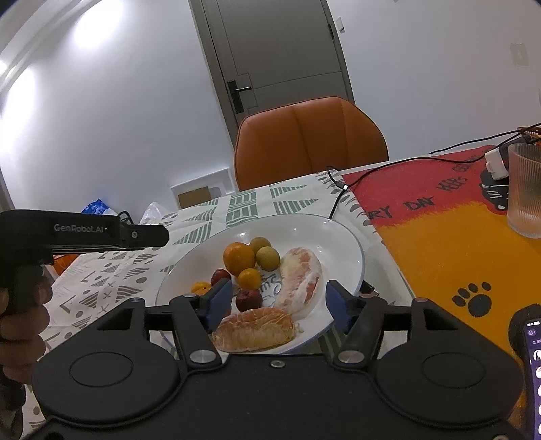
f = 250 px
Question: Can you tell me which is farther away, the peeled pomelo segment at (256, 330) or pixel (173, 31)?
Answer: pixel (173, 31)

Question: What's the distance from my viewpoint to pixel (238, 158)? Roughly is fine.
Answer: about 72 centimetres

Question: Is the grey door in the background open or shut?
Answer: The grey door is shut.

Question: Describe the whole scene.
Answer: A round white dish holding fruit sits on a table, with black gripper parts in front of it and a hand at the left edge. The table has a striped or checked cloth on one side and an orange and red covering with dark paw prints on the other. Behind the table are a brown chair, pale walls and a grey door.

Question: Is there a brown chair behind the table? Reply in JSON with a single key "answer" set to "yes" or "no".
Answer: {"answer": "yes"}

